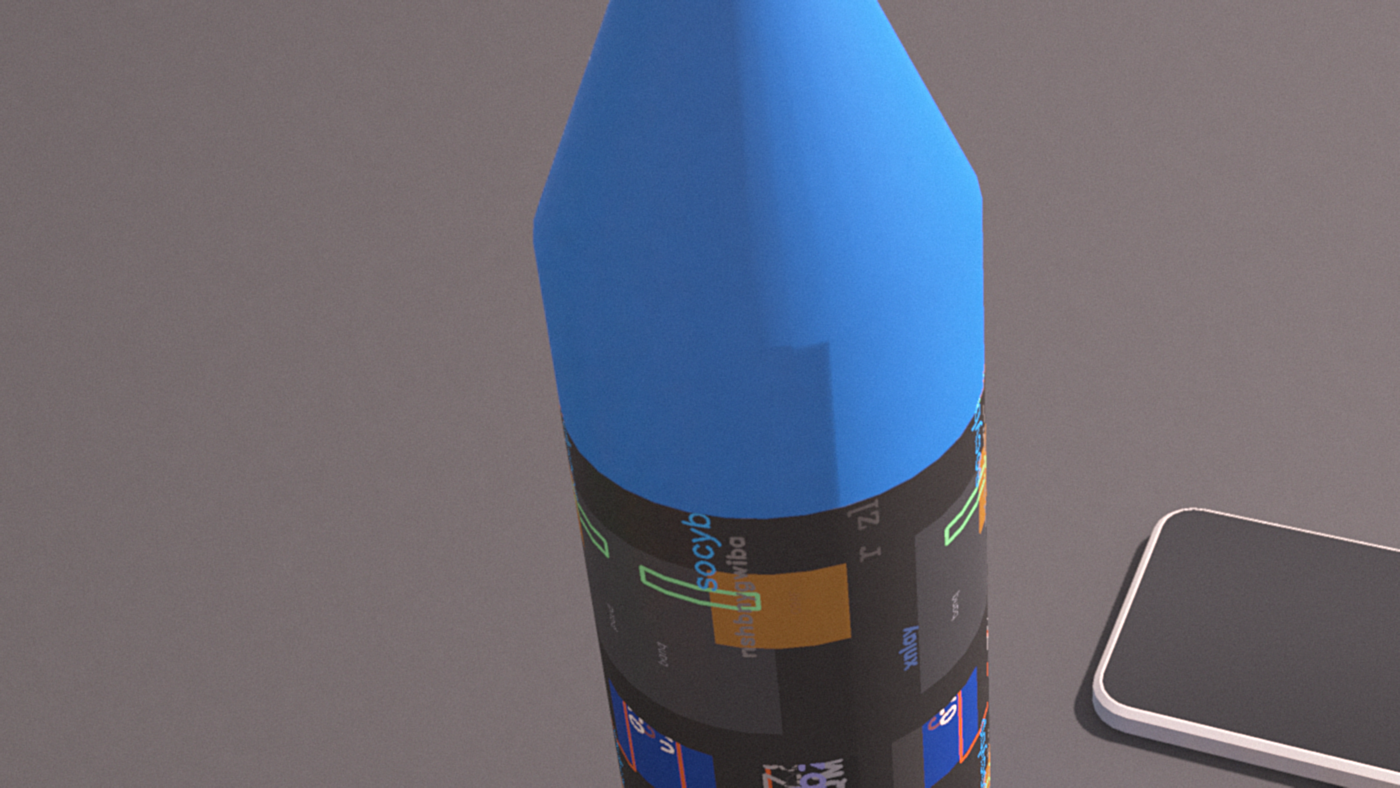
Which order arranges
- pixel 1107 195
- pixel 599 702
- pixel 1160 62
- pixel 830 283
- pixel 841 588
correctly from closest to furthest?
pixel 830 283 < pixel 841 588 < pixel 599 702 < pixel 1107 195 < pixel 1160 62

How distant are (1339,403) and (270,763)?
296mm

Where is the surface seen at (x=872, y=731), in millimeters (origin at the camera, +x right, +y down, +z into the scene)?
(31, 61, 419)

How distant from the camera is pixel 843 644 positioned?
403mm

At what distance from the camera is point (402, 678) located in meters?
0.571

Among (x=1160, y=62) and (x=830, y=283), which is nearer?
(x=830, y=283)

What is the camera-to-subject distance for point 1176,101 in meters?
0.741

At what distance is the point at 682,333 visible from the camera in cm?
36.1

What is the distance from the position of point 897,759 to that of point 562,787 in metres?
0.134

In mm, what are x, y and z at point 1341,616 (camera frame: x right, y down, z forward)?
(153, 53, 548)

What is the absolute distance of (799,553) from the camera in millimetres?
387

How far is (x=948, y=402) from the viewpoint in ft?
1.266

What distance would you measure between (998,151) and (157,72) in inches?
11.85

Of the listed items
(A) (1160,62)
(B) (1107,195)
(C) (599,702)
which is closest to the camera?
(C) (599,702)

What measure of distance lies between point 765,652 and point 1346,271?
1.067 feet

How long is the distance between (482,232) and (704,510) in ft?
1.144

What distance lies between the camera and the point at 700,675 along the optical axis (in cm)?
41.1

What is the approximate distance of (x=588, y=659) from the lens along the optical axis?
570 mm

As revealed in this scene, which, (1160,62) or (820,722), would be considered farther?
(1160,62)

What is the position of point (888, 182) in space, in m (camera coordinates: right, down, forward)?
(0.030, -0.033, 0.360)

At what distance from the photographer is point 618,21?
0.358 metres

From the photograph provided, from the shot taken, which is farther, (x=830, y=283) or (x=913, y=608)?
(x=913, y=608)

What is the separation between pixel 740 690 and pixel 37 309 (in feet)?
1.225
